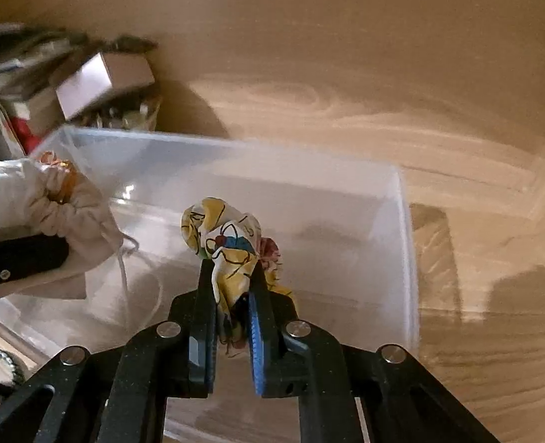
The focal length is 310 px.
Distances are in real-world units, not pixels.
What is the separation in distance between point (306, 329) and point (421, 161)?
0.261m

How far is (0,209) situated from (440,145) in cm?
33.9

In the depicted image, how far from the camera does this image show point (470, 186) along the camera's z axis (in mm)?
276

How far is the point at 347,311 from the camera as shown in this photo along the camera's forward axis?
0.192 meters

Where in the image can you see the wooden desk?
(485, 314)

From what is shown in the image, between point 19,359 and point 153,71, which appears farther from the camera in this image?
point 153,71

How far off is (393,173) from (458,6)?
0.165m

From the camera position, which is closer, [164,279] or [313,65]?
[164,279]

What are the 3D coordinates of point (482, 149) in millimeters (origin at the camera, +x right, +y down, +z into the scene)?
(216, -66, 253)

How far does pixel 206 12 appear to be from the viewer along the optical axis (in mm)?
221

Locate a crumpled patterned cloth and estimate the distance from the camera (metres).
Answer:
[226, 244], 0.116 metres

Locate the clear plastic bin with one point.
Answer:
(406, 244)

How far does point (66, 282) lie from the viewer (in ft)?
0.426

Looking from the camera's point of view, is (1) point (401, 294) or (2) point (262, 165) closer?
(1) point (401, 294)

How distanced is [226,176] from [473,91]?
9.23 inches

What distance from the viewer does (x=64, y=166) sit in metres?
0.119

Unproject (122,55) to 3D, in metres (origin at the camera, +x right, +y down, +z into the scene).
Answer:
(-0.134, -0.151, 0.226)

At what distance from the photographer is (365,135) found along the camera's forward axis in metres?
0.280

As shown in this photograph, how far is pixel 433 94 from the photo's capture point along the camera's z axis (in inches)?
9.17

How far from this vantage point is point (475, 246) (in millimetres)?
225
